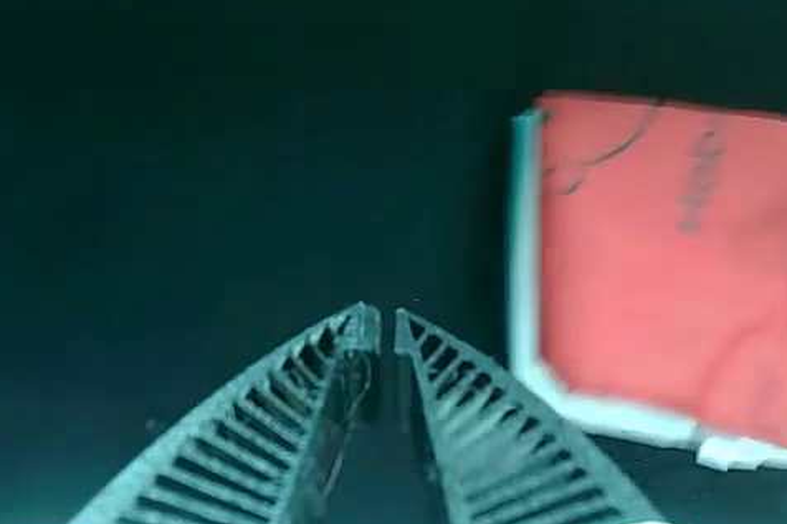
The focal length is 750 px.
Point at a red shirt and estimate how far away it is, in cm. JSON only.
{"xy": [741, 240], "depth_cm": 33.5}
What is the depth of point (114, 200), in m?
0.37
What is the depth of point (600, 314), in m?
0.31
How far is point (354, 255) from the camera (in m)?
0.37
